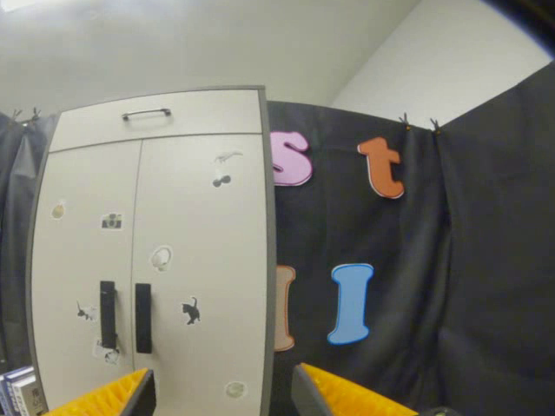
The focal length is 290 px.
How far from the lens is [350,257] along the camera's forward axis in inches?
37.22

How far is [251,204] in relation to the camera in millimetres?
535

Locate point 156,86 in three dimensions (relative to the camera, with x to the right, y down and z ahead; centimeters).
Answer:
(-101.7, -134.1, 220.1)

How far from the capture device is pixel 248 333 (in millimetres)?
459

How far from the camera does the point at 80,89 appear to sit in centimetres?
187.8

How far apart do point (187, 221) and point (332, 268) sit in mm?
587

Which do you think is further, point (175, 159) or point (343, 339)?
point (343, 339)

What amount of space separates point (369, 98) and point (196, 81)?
1.496 meters

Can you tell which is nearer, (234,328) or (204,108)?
(234,328)

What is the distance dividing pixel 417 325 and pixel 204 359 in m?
0.894

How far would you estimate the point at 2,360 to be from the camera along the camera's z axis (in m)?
0.504

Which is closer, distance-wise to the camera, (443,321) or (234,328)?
(234,328)

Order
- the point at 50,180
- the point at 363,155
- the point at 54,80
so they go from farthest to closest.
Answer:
the point at 54,80, the point at 363,155, the point at 50,180

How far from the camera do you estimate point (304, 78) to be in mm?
2438

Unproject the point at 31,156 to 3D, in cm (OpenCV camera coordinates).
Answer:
(-97.0, -30.6, 80.2)

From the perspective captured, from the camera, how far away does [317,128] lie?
107.5cm

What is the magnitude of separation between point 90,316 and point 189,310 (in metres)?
0.208

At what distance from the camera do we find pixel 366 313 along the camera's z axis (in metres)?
0.906

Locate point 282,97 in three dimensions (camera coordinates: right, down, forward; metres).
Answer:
(0.109, -1.303, 2.707)

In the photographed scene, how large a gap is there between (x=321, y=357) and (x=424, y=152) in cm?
108.1

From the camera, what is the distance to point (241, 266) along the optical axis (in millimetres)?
496

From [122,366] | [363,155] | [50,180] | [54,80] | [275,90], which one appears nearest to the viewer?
[122,366]

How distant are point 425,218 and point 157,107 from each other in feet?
3.432
